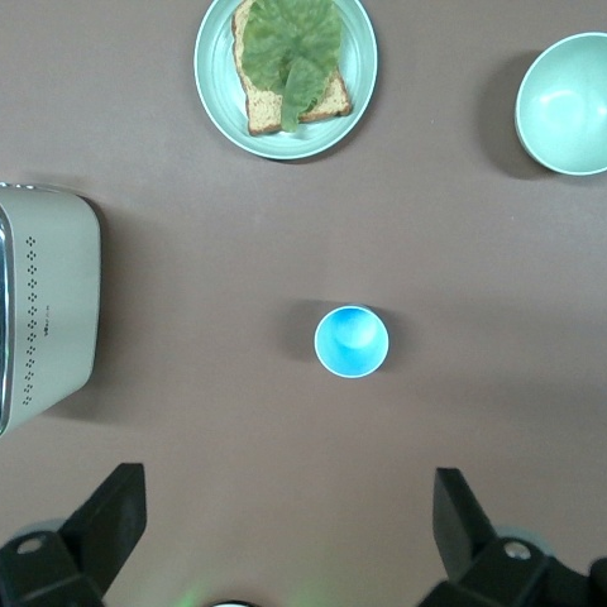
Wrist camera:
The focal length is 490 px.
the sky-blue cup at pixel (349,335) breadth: 8.2 centimetres.
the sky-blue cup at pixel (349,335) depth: 59.3 centimetres.
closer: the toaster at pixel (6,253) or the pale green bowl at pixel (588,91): The toaster.
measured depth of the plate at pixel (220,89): 54.9 centimetres.
